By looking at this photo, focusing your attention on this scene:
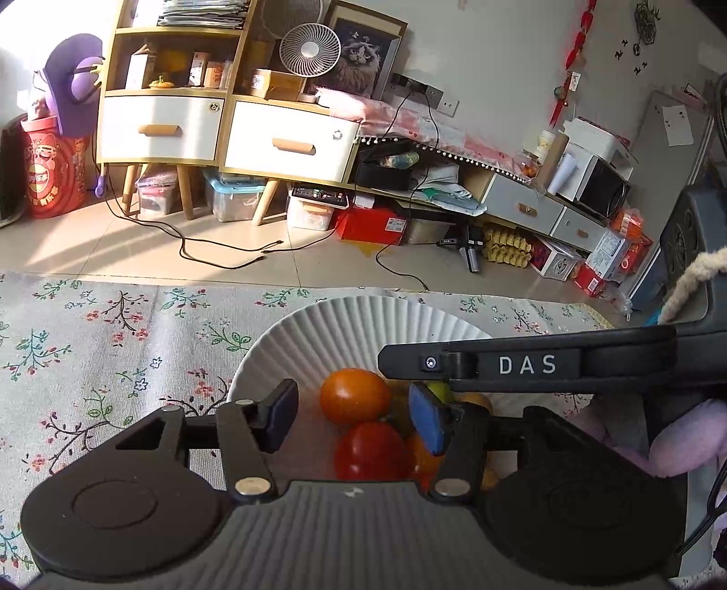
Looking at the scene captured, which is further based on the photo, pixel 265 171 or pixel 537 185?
pixel 537 185

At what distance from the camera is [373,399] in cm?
16.2

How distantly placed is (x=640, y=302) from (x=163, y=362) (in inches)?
94.64

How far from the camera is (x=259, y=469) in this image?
6.6 centimetres

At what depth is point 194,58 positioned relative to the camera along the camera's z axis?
700 millimetres

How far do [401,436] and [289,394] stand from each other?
75 millimetres

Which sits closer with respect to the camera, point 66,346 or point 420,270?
point 66,346

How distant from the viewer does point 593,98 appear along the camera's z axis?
114.9cm

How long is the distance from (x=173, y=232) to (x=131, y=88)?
45.4 cm

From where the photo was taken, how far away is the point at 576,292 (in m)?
1.489

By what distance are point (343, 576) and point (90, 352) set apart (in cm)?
20.9

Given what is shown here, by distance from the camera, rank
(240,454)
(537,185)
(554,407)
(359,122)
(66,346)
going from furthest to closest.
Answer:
1. (537,185)
2. (359,122)
3. (554,407)
4. (66,346)
5. (240,454)

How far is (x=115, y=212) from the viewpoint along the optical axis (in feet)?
2.783

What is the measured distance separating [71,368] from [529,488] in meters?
0.230

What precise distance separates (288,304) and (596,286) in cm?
186.5

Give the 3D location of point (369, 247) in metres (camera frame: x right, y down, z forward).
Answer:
(0.055, -0.210, 1.120)

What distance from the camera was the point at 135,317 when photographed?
20.4 cm

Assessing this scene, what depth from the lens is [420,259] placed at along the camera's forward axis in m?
1.165

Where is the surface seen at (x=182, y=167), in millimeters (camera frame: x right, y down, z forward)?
(-489, -411, 824)

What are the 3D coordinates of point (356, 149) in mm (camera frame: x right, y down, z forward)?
(11, -469, 907)

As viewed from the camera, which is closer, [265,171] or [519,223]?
[265,171]

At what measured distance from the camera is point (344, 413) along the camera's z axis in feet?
0.522

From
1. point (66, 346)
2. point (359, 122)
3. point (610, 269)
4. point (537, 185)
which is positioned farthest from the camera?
point (610, 269)
